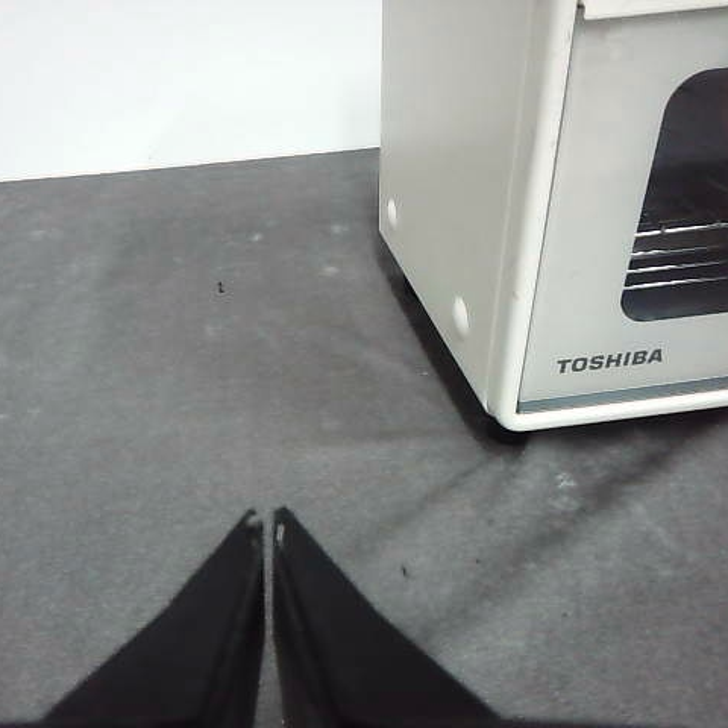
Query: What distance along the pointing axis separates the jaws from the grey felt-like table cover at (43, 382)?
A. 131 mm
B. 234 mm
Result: B. 234 mm
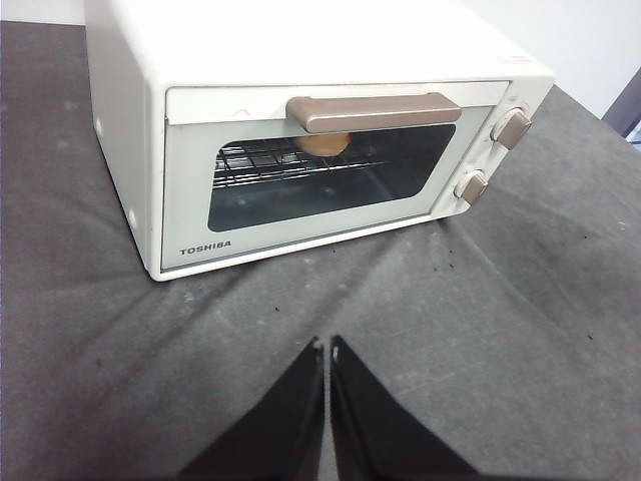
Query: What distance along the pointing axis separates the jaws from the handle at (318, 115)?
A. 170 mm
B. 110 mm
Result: A. 170 mm
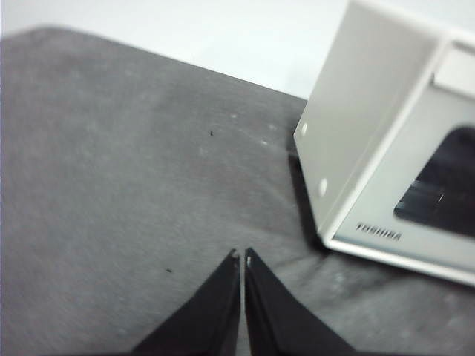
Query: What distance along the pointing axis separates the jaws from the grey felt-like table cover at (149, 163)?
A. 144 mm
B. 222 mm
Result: B. 222 mm
